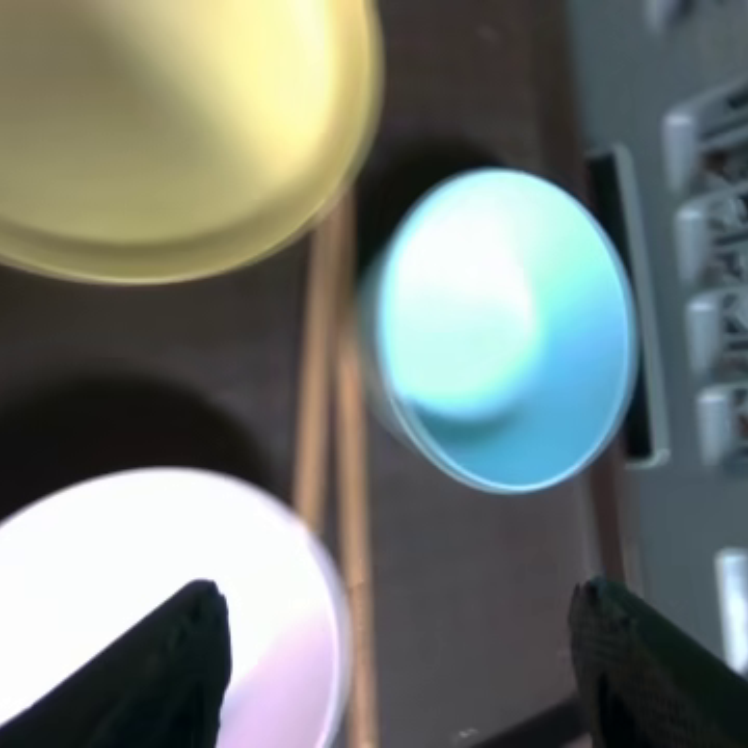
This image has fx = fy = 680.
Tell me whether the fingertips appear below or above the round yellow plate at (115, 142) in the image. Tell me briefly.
The fingertips appear below the round yellow plate at (115, 142) in the image.
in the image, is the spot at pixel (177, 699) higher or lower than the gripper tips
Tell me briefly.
The spot at pixel (177, 699) is lower in the image.
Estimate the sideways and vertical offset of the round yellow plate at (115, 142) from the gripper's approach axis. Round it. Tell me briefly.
Move 9 cm to the left and 4 cm up.
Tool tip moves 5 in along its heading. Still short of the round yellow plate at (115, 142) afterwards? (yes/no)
yes
